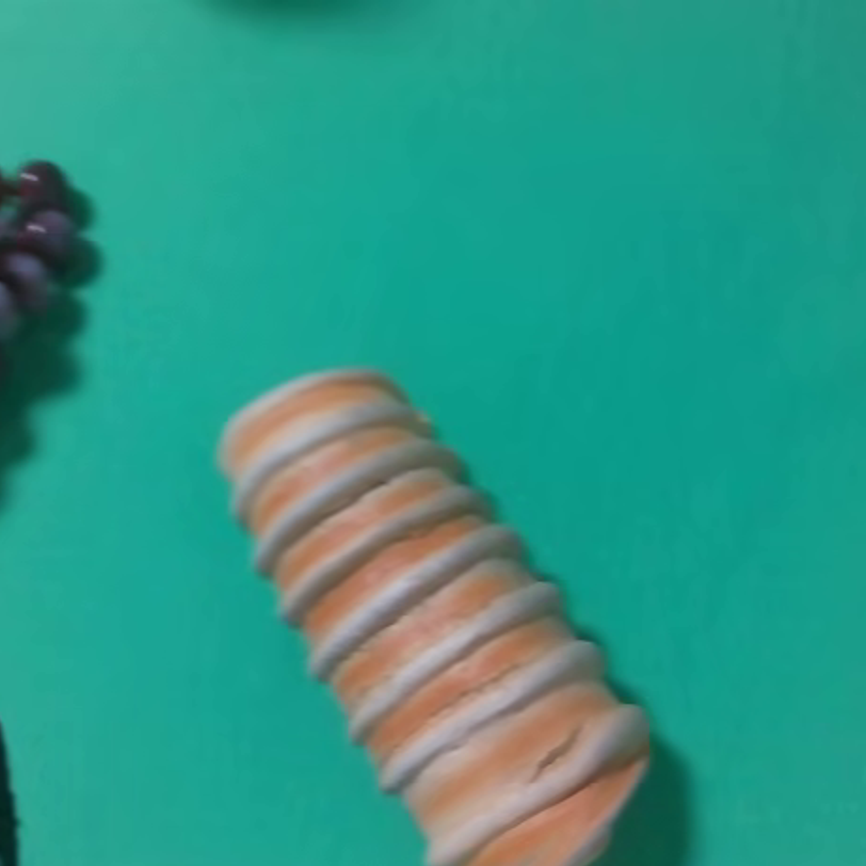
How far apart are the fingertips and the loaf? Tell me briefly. Distance from the fingertips to the loaf: 15.5 cm.
